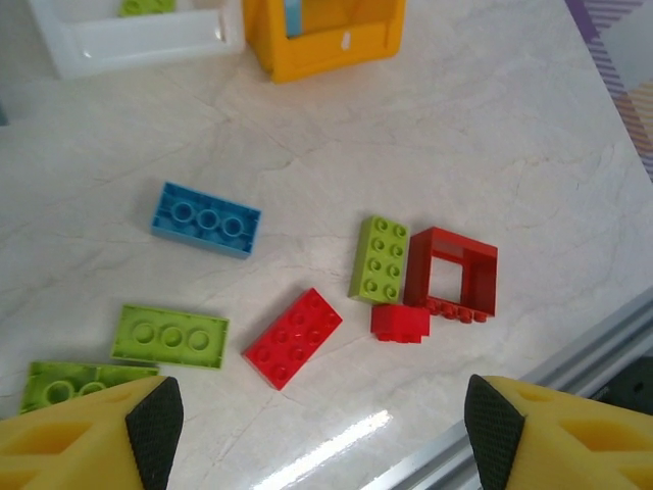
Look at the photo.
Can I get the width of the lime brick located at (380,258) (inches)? 1.5 in.
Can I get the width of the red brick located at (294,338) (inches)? 1.3 in.
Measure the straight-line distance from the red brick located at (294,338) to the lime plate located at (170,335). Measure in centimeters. 7.6 cm.
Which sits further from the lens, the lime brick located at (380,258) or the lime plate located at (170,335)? The lime brick.
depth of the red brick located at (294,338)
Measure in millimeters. 261 mm.
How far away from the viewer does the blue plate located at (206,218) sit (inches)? 10.3 in.
